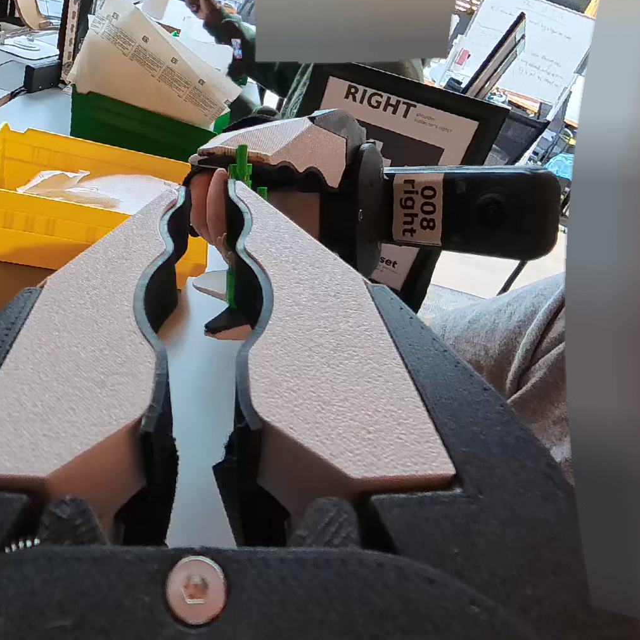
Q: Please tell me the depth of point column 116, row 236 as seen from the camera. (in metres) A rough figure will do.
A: 0.10 m.
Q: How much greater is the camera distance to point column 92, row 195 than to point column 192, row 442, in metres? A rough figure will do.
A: It's 0.11 m farther away.
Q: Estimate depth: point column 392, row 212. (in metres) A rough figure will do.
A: 0.30 m.
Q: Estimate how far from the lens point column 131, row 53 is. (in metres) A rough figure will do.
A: Approximately 0.74 m.
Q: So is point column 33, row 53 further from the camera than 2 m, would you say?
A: No.
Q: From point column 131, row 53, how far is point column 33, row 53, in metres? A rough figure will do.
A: roughly 0.66 m
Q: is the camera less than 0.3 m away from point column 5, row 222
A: No.
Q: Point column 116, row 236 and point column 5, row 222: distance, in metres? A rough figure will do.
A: The distance is about 0.52 m.
